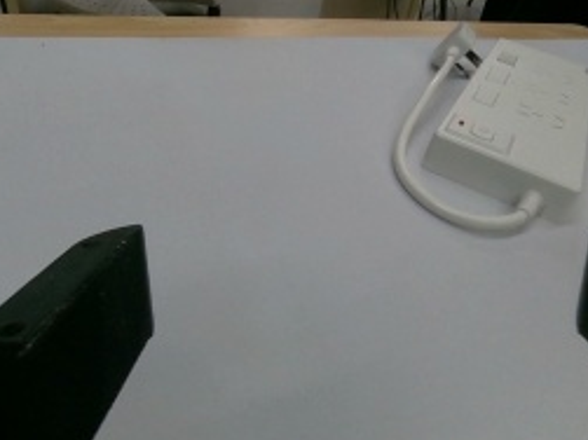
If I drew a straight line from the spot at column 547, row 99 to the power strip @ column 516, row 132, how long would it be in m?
0.069 m

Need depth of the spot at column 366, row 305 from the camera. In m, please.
0.219 m

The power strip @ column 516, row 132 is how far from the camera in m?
0.309 m

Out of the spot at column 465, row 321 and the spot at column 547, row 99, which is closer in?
The spot at column 465, row 321

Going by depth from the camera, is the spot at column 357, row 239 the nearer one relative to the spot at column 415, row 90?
Yes

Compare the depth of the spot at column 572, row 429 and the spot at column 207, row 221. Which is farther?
The spot at column 207, row 221

